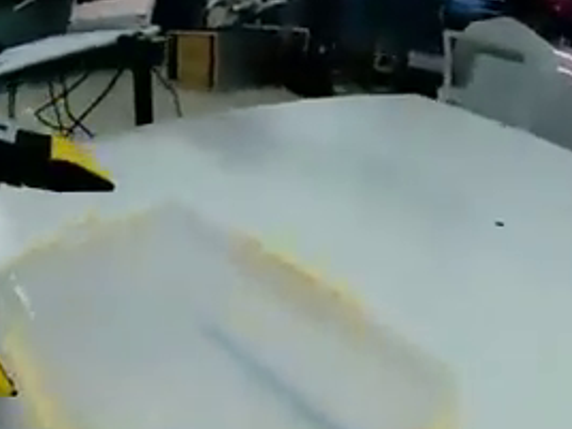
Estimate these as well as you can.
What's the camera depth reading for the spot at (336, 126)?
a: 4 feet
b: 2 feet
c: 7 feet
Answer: b
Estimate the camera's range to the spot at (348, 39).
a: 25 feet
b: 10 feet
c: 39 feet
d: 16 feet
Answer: d
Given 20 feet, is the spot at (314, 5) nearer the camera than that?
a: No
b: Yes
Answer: b
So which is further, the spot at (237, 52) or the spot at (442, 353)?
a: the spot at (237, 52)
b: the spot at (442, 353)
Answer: a
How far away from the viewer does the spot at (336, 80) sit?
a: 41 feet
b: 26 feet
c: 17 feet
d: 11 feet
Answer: c
